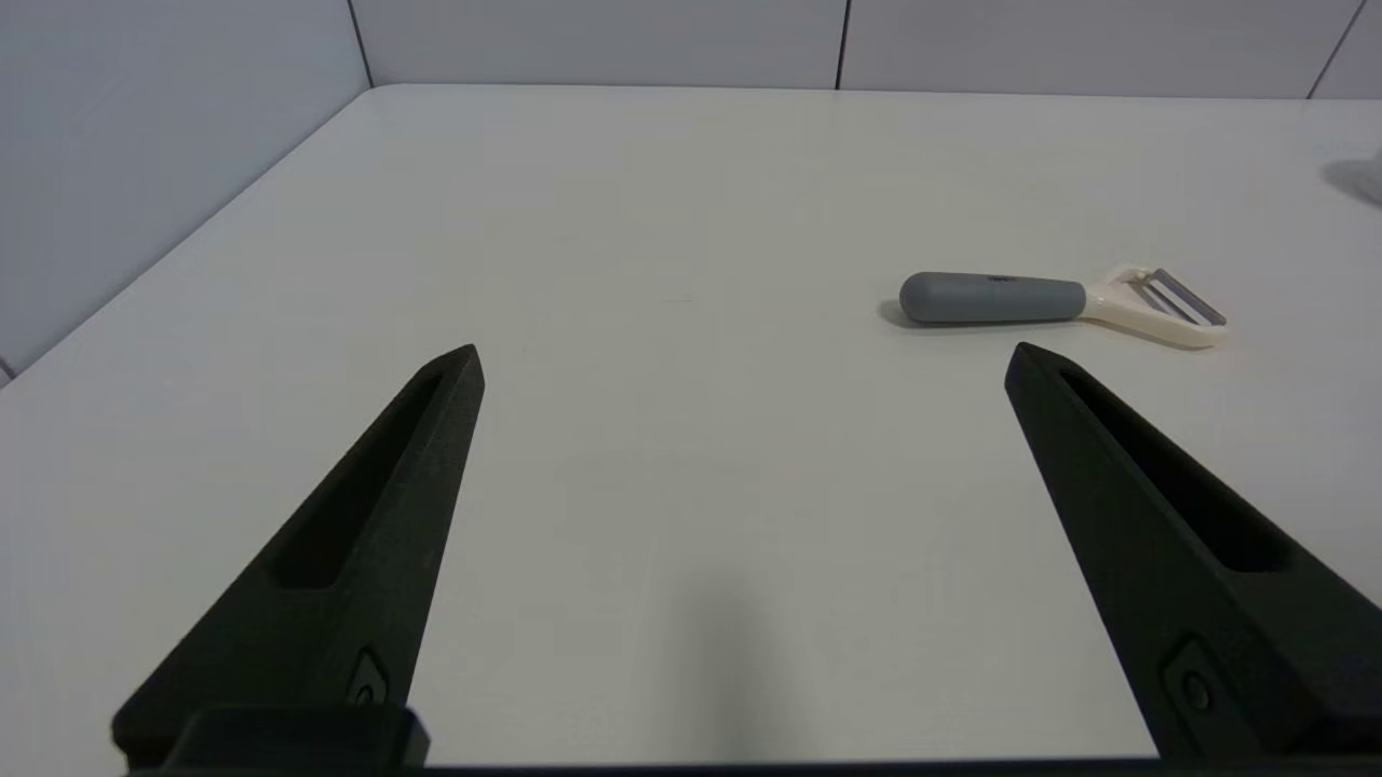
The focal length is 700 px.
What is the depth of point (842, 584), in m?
0.223
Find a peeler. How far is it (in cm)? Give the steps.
Location: (1139, 300)
Endpoints: (904, 283), (1217, 312)
Apparent size = √((1217 − 904)² + (312 − 283)²) = 314 px
True size ≈ 15.1 cm
Distance from the camera = focal length × true size / apparent size = 700 × 15.1 / 314 = 33.7 cm
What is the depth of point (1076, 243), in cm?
39.8
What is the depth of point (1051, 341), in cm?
32.5
